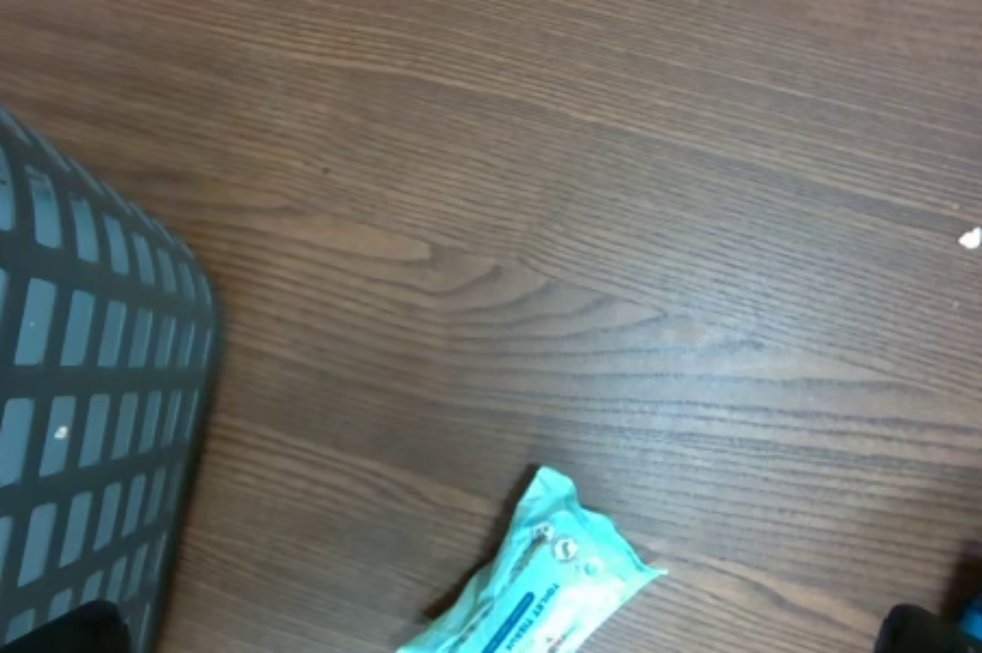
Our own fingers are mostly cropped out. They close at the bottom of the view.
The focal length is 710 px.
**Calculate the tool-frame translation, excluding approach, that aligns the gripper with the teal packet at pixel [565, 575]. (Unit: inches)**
right by 1.4 inches, down by 6.6 inches

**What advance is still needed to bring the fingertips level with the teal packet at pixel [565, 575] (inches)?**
8.2 inches

